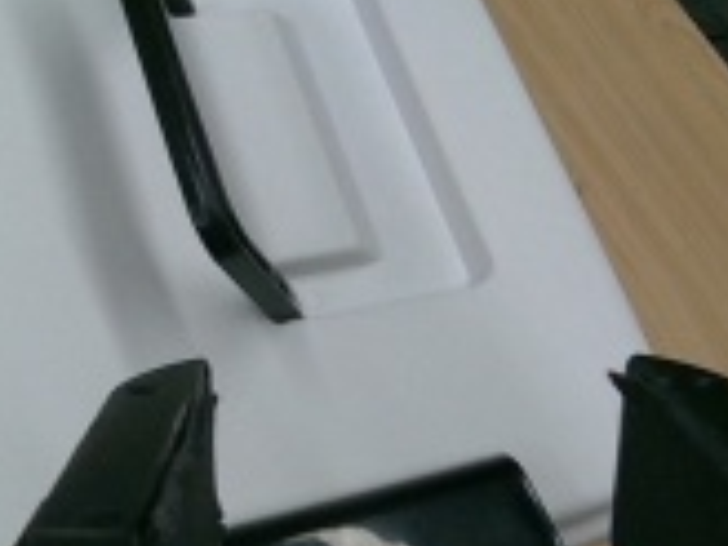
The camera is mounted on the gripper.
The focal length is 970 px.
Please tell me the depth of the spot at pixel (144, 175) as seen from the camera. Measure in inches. 9.6 in
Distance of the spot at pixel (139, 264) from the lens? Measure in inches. 9.1 in
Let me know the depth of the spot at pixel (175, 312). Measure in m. 0.227 m
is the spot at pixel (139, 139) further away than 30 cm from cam no
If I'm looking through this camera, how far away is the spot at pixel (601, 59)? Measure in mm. 502 mm
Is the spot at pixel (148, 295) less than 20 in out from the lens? yes
